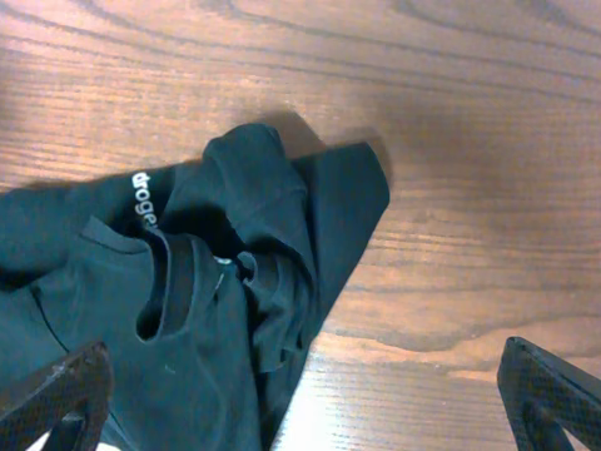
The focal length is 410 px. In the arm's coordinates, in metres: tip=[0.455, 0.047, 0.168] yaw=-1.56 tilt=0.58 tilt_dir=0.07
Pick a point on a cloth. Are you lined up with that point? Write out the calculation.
Cloth: pixel (182, 262)
Spot straight below the gripper: (313, 318)
Offset right in the image ≈ -0.075 m
Offset up in the image ≈ 0.034 m
Image right, in the arm's axes = (cos(yaw), sin(yaw)) = (cos(-1.56), sin(-1.56)) = (0.011, -1.000)
Image up, in the arm's axes = (-sin(yaw), cos(yaw)) = (1.000, 0.011)
Move = offset right × image right + offset up × image up = -0.075 × (0.011, -1.000) + 0.034 × (1.000, 0.011) = (0.033, 0.075) m
Goal = tip + move = (0.455, 0.047) + (0.033, 0.075) = (0.488, 0.122) m
Length of the move = √(0.033² + 0.075²) = 0.082 m
Lined up (within 0.02 m)? 0.082 ≥ 0.02, so no
